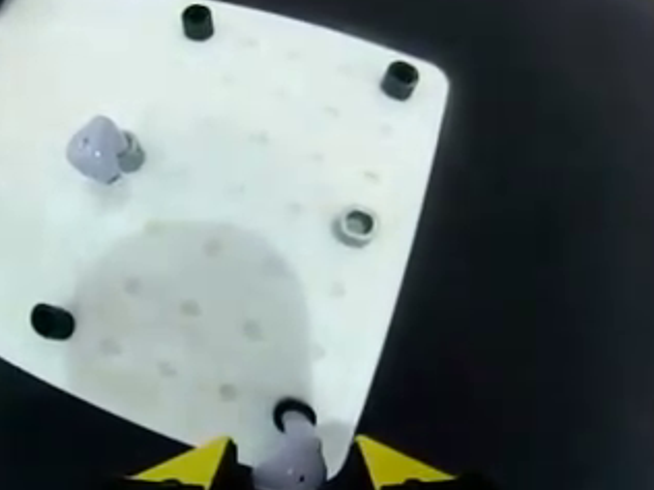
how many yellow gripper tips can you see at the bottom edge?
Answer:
there are two yellow tips.
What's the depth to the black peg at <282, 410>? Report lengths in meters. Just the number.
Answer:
0.120
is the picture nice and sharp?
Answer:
no, it's fairly soft and blurry.
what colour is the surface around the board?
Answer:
very dark, almost black
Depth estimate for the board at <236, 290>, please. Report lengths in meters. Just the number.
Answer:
0.130
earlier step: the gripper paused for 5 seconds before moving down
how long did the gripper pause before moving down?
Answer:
5 seconds
